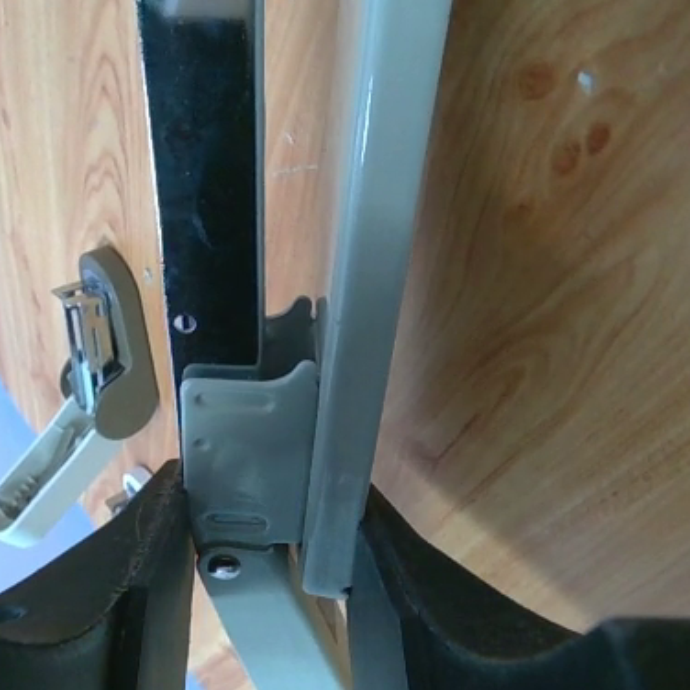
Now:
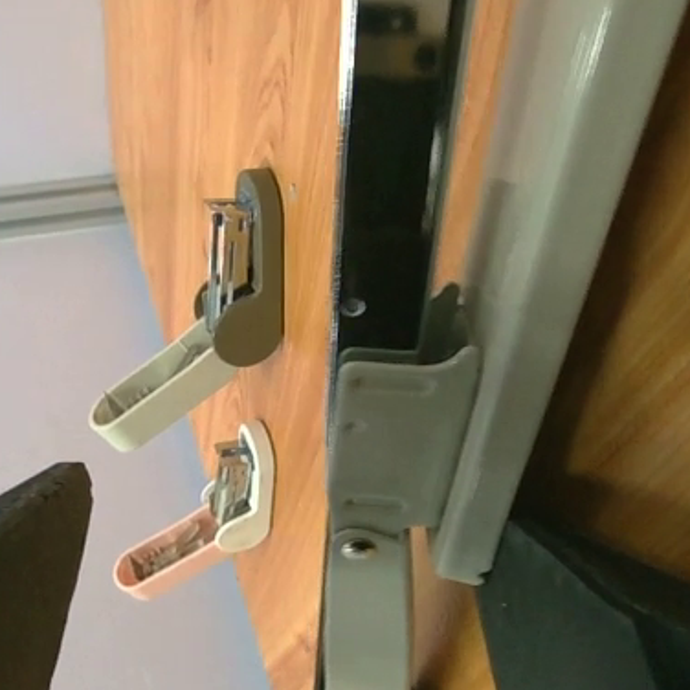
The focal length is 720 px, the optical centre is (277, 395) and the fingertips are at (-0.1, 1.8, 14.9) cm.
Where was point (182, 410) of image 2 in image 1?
[76, 495]
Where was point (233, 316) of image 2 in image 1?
[110, 396]
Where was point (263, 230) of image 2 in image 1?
[122, 313]
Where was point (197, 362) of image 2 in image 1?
[81, 446]
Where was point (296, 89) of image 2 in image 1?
[135, 182]
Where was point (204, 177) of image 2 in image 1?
[21, 232]
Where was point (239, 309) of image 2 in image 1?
[114, 388]
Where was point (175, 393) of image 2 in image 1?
[67, 483]
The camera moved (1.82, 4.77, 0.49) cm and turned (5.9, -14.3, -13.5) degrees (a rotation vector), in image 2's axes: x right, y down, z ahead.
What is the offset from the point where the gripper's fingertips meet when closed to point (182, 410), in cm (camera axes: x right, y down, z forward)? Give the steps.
Match in image 1: (76, 495)
Lens distortion: small
With the camera's turn undone = (76, 495) rotated by (-5.9, 14.3, 13.5) degrees = (232, 538)
Disparity in y = 538 - 410 = 128 px
Pixels from centre = 538 - 395 = 143 px
Depth = (focal length * move down - pixels from centre * move ahead) / disparity = (720 * 4.77 - 143 * 0.49) / 128 = (3434.4 - 70.07) / 128 = 3364.33 / 128 = 26.3 cm
Right of the camera = (x - centre x) * depth / focal length = (182 - 277) * 26.3 / 720 = -3.5 cm
Down from the camera = (y - centre y) * depth / focal length = (410 - 395) * 26.3 / 720 = 0.5 cm
Offset = (right, down, depth) - fingertips = (-3.5, 0.5, 26.3) - (-0.1, 1.8, 14.9) = (-3.4, -1.3, 11.4) cm
If I closed now, would that point be between the fingertips? no
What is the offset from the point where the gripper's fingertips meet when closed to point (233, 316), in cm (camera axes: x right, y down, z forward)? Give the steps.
Match in image 1: (110, 396)
Lens distortion: small
With the camera's turn undone = (110, 396) rotated by (-5.9, 14.3, 13.5) degrees = (287, 452)
Disparity in y = 452 - 316 = 136 px
Pixels from centre = 452 - 395 = 57 px
Depth = (focal length * move down - pixels from centre * move ahead) / disparity = (720 * 4.77 - 57 * 0.49) / 136 = (3434.4 - 27.93) / 136 = 3406.47 / 136 = 25.0 cm
Right of the camera = (x - centre x) * depth / focal length = (233 - 277) * 25.0 / 720 = -1.5 cm
Down from the camera = (y - centre y) * depth / focal length = (316 - 395) * 25.0 / 720 = -2.7 cm
Offset = (right, down, depth) - fingertips = (-1.5, -2.7, 25.0) - (-0.1, 1.8, 14.9) = (-1.4, -4.5, 10.1) cm
If I closed now, would that point be between the fingertips? no
